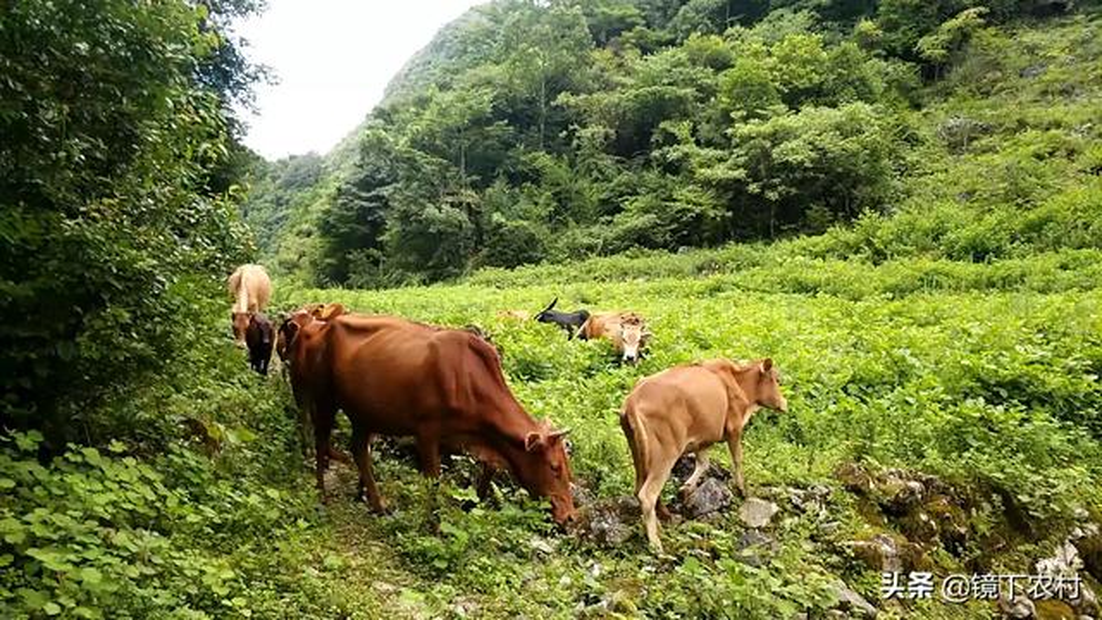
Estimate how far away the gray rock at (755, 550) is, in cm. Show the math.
Edges: (737, 546), (778, 546)
Real size ≈ 32.1 cm
Apparent size = 778 - 737 = 41 px
Focal length ≈ 810 px
Distance from the camera = focal length * real size / apparent size = 810 * 32.1 / 41 = 634.2 cm
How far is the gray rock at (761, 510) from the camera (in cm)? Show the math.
Edges: (738, 509), (779, 509)
Real size ≈ 34.8 cm
Apparent size = 779 - 738 = 41 px
Distance from the camera = focal length * real size / apparent size = 810 * 34.8 / 41 = 687.5 cm
